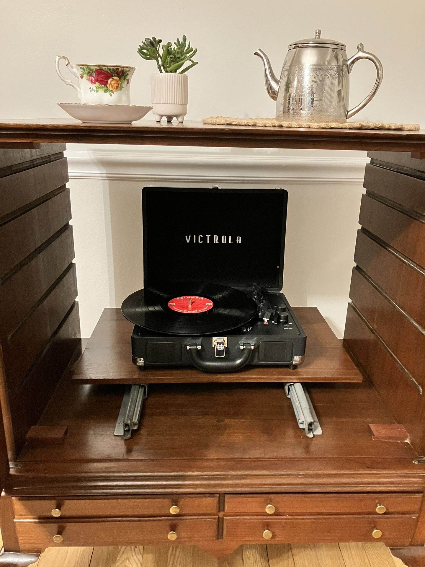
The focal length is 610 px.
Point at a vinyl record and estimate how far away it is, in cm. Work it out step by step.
Location: (189, 308)
Edges: (121, 308), (256, 309)
Span in the image = sqrt((256 - 121)^2 + (309 - 308)^2) = 135 px
Real span ≈ 29.1 cm
Depth = focal length * real span / span in the image = 610 * 29.1 / 135 = 131.5 cm
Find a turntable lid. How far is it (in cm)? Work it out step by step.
Location: (214, 236)
Edges: (142, 232), (284, 239)
Span in the image = sqrt((284 - 142)^2 + (239 - 232)^2) = 142 px
Real span ≈ 34.0 cm
Depth = focal length * real span / span in the image = 610 * 34.0 / 142 = 146.1 cm
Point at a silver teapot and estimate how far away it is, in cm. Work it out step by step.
Location: (316, 81)
Edges: (267, 91), (382, 69)
Span in the image = sqrt((382 - 267)^2 + (91 - 69)^2) = 117 px
Real span ≈ 21.1 cm
Depth = focal length * real span / span in the image = 610 * 21.1 / 117 = 110.0 cm
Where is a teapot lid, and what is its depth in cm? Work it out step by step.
Location: (317, 42)
Edges: (290, 43), (344, 43)
Span in the image = 344 - 290 = 54 px
Real span ≈ 9.8 cm
Depth = focal length * real span / span in the image = 610 * 9.8 / 54 = 110.7 cm
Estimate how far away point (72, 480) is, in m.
1.091
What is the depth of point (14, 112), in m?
1.463
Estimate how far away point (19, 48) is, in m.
1.411
